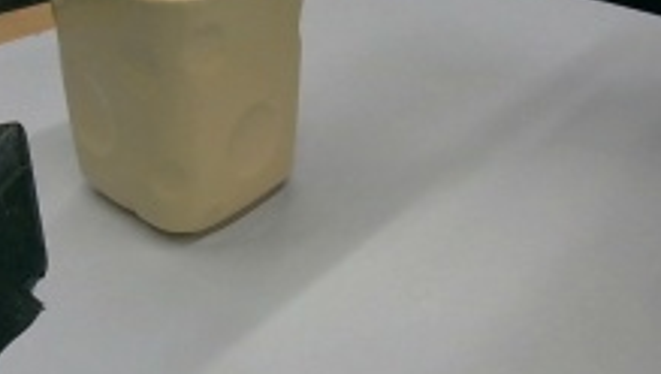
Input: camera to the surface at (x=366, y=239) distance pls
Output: 29.5 centimetres
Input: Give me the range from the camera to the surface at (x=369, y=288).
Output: 27.0 centimetres
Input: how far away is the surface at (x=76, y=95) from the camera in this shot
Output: 26.8 centimetres
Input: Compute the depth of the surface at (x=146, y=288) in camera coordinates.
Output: 26.0 centimetres
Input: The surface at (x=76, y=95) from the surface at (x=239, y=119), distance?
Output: 7.0 centimetres
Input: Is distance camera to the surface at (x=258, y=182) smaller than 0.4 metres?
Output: yes
